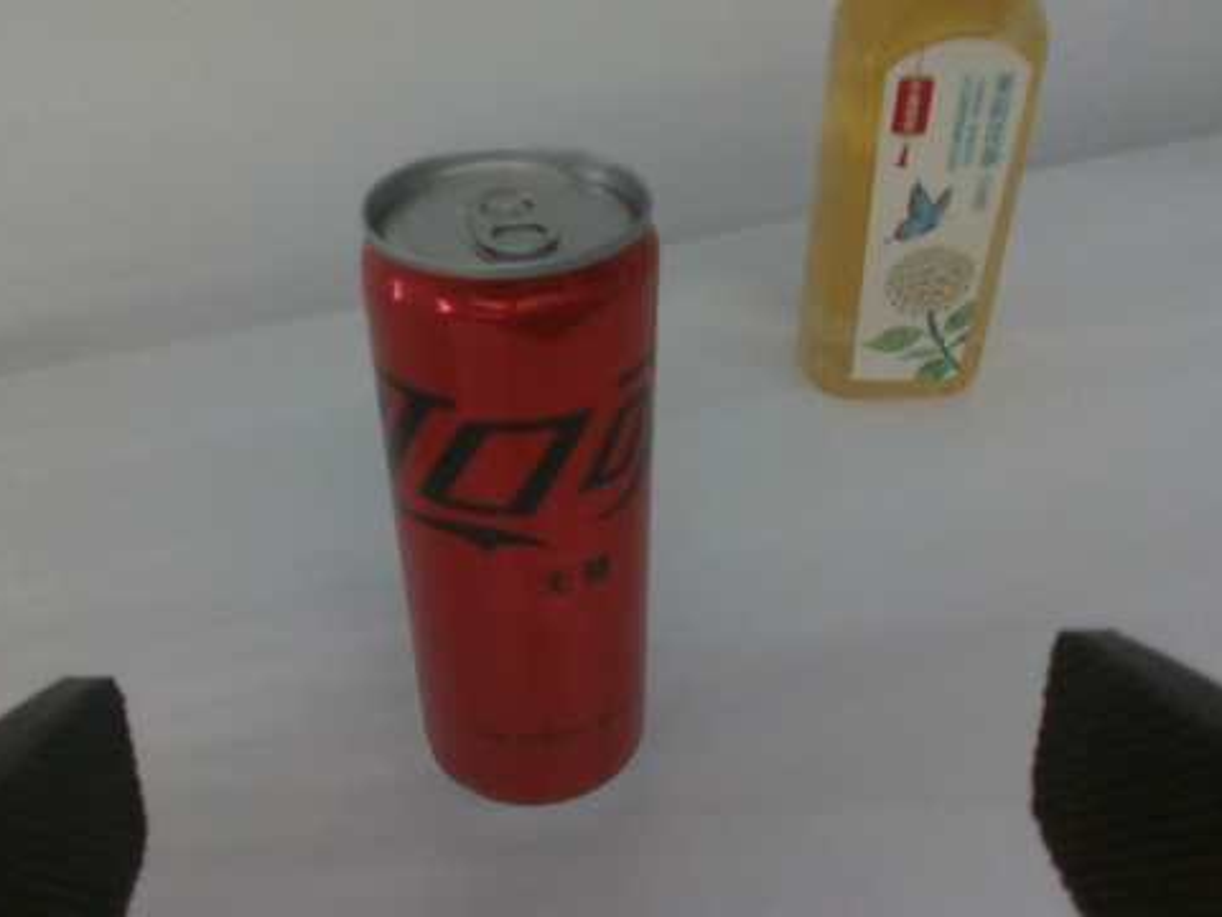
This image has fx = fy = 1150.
Depth reading at the can at pixel column 505, row 510?
1. 0.221 m
2. 0.147 m
=> 1
What's the grasp width for the can at pixel column 505, row 510?
1. 0.053 m
2. 0.025 m
=> 1
what length is the can at pixel column 505, row 510
1. 0.293 m
2. 0.578 m
3. 0.075 m
4. 0.148 m
=> 4
